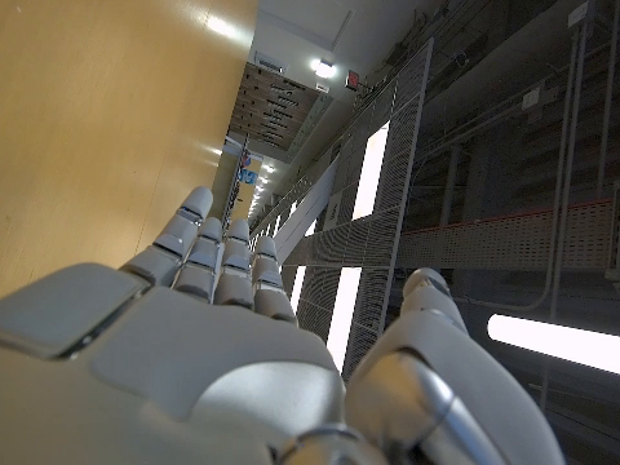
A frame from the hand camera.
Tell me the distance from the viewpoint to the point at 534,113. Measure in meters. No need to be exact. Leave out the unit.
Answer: 2.33
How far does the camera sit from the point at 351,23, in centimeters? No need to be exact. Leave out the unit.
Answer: 430
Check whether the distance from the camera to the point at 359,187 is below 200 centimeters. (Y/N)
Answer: N
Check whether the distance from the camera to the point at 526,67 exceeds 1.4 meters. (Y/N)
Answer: Y
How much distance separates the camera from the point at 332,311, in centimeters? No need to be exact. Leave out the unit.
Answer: 404
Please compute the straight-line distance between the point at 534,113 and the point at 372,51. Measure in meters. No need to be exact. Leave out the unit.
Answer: 2.95
